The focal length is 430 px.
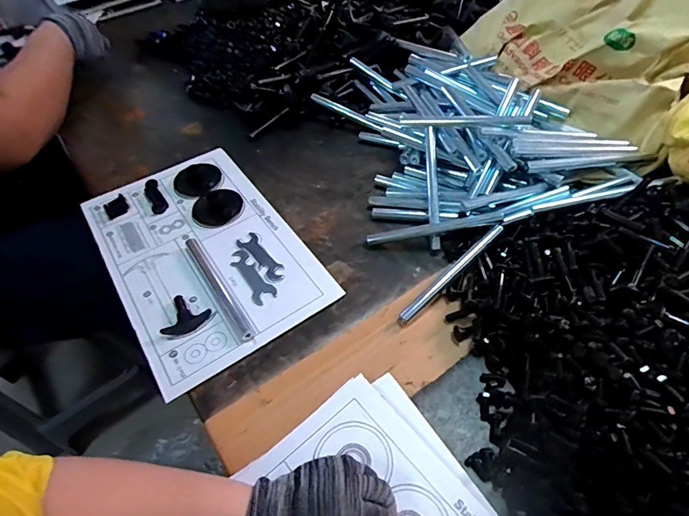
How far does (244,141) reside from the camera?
2.481 ft

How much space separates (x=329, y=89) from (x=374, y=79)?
0.086 meters

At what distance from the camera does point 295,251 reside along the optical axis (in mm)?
578

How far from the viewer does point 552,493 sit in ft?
1.216

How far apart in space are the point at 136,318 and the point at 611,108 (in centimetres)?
68.7

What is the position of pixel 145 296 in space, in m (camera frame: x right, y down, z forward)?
(-0.248, 0.048, 0.546)

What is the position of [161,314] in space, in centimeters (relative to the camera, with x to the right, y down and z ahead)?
(-21.9, 6.8, 52.4)

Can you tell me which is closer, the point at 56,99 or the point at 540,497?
the point at 540,497

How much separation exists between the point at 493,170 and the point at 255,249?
0.340 meters

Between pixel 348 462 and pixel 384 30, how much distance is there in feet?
2.539

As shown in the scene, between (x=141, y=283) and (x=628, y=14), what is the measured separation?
2.524 feet

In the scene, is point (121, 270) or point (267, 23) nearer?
point (121, 270)

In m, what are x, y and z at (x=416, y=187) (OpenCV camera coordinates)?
(0.106, -0.103, 0.624)

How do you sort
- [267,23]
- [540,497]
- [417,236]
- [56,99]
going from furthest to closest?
[267,23] → [56,99] → [417,236] → [540,497]

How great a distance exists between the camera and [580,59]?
0.605 meters

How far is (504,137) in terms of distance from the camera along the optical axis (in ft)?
1.893

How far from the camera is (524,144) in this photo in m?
0.557

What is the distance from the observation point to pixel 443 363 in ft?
1.552

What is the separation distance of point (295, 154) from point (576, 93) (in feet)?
1.444

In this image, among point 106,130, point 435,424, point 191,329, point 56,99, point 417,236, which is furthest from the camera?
point 106,130

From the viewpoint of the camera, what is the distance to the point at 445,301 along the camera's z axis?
51.8 cm

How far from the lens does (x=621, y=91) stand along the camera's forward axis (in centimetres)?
57.3

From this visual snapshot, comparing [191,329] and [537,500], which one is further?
[191,329]
